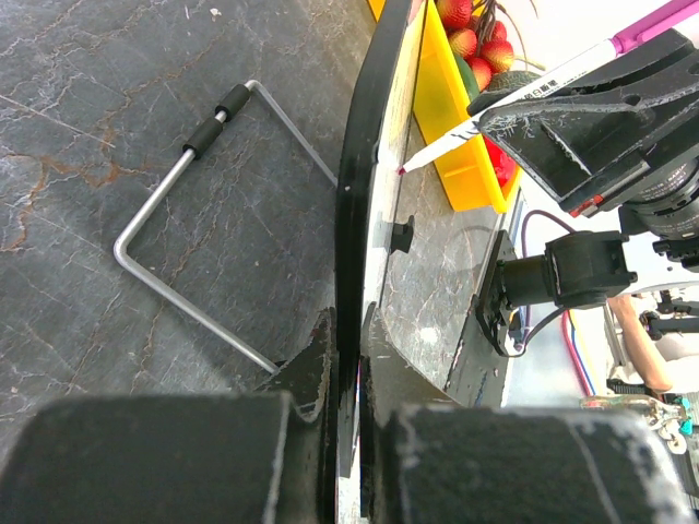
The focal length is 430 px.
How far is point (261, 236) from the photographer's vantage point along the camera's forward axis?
254mm

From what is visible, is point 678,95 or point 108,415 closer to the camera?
point 108,415

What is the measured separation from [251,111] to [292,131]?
3.4 centimetres

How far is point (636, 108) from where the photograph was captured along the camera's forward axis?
0.22 meters

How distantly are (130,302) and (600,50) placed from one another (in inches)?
10.30

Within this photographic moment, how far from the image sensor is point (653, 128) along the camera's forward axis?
231 millimetres

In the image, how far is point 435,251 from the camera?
0.45 metres

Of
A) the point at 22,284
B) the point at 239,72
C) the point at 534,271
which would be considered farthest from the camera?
the point at 534,271

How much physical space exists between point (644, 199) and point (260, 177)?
0.812 ft

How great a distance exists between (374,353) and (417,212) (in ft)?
1.12

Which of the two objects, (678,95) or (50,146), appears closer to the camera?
(50,146)

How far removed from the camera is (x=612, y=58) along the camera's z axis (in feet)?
0.74

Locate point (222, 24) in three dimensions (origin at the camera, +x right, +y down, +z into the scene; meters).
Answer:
(-0.083, -0.147, 0.261)

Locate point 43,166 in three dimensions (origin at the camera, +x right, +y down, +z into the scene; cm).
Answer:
(-12.4, -3.8, 16.8)

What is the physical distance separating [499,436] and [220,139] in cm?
24.2

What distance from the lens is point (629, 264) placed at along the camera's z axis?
1.549 ft

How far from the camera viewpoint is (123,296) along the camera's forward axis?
7.20 inches

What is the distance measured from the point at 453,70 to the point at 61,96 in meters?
0.34

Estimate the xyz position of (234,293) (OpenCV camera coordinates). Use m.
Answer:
(-0.066, 0.016, 0.230)

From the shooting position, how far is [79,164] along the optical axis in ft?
0.59

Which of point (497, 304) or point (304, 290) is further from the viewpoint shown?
point (497, 304)

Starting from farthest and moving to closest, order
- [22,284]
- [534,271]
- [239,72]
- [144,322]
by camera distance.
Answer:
[534,271]
[239,72]
[144,322]
[22,284]

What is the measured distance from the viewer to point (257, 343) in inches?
9.30
